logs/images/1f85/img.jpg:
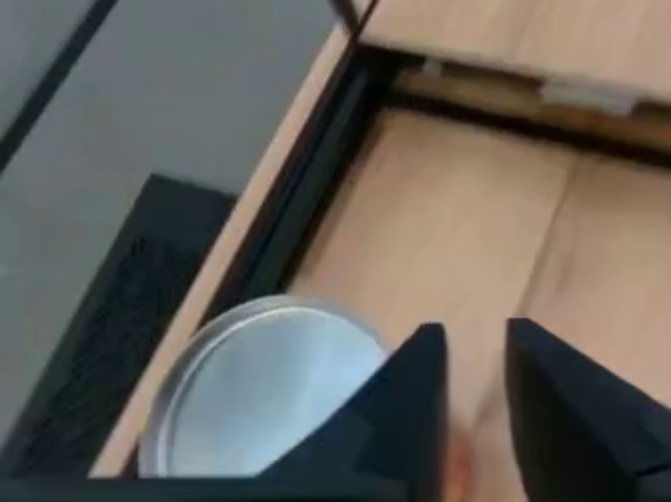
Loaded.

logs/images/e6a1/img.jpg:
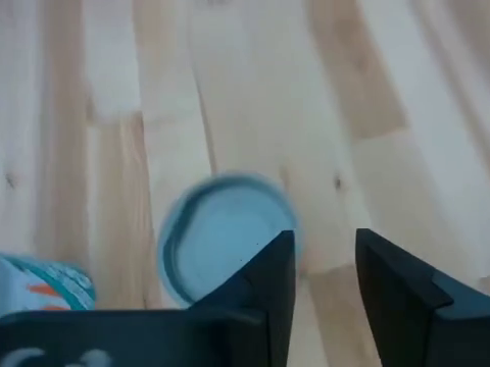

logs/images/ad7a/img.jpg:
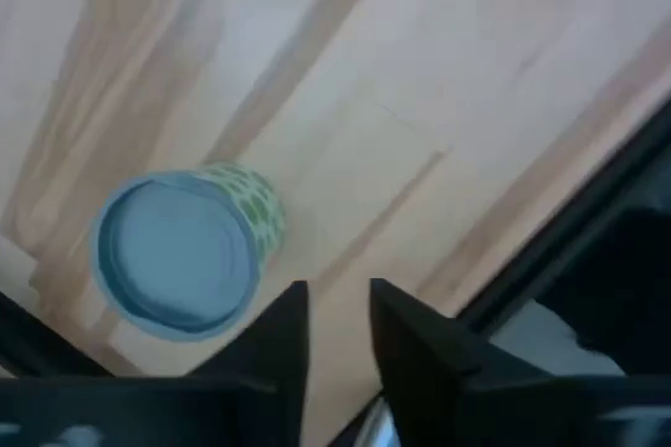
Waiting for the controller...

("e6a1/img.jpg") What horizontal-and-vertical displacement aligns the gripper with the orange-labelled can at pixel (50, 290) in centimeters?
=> left: 13.6 and down: 5.2
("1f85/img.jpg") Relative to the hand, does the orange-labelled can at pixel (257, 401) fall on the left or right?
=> left
